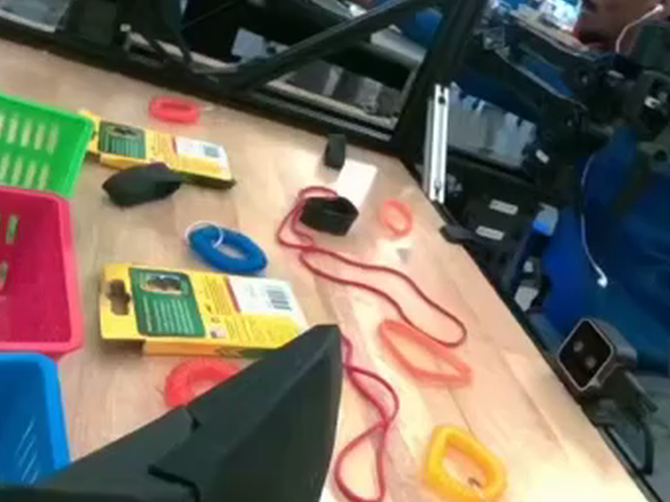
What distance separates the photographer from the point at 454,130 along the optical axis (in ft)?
2.897

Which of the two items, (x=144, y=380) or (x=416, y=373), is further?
(x=416, y=373)

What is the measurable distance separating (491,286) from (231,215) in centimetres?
22.8

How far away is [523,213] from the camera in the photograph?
35.45 inches

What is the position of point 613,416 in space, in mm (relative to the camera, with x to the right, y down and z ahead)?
(197, 118, 427)

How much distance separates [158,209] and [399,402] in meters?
0.213

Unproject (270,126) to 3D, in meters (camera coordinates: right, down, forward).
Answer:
(-0.063, -0.130, 0.684)

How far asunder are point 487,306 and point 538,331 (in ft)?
0.155

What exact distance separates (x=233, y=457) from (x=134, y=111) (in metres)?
0.561

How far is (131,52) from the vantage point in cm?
68.8

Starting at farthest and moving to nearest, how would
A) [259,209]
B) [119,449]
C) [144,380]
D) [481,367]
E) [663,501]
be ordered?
[259,209] → [481,367] → [663,501] → [144,380] → [119,449]

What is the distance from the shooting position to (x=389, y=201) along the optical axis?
629 millimetres

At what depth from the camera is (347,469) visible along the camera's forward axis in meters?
0.315

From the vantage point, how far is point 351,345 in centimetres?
40.3

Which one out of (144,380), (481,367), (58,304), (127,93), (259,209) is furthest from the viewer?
(127,93)

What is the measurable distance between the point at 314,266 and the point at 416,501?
19.6 centimetres

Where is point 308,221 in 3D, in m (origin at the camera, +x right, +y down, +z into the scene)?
(-0.019, -0.024, 0.524)

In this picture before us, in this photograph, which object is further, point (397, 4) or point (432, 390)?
point (397, 4)

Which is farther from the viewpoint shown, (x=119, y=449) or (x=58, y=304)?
(x=58, y=304)

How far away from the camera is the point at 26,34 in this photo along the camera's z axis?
642mm

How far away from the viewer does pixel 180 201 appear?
18.99 inches

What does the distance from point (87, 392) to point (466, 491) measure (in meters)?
0.183

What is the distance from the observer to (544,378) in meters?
0.448
